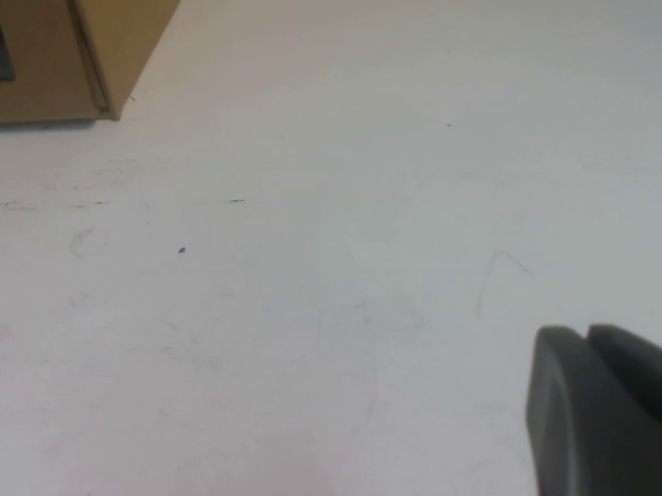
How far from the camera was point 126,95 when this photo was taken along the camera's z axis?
0.48 meters

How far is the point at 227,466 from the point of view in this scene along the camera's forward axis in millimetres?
251

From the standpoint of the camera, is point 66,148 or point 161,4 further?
point 161,4

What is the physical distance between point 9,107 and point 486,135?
1.021 ft

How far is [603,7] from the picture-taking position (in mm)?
551

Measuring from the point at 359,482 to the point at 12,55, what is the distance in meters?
0.35

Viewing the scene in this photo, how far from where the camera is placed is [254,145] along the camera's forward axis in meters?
0.42

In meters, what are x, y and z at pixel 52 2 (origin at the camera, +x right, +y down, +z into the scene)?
(-0.166, -0.147, 0.401)

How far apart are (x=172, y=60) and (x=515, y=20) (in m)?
0.28

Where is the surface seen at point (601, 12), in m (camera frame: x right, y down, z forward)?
(0.216, -0.189, 0.544)

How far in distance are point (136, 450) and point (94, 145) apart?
244 millimetres

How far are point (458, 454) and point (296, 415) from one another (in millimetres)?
64

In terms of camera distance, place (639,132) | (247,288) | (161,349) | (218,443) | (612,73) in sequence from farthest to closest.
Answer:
(612,73)
(639,132)
(247,288)
(161,349)
(218,443)

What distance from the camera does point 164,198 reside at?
1.269ft

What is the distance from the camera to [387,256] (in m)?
0.34

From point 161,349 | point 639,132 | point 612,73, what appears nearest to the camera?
point 161,349

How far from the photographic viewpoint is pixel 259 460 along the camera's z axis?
0.25m

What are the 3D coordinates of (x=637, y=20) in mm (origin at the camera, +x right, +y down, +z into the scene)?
(238, -177, 528)

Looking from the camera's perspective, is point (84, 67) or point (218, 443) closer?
point (218, 443)

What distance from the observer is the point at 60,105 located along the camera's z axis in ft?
1.45

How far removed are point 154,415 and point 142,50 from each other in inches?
13.26

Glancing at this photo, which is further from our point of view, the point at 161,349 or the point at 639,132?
the point at 639,132

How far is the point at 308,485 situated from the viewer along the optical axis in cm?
24.3
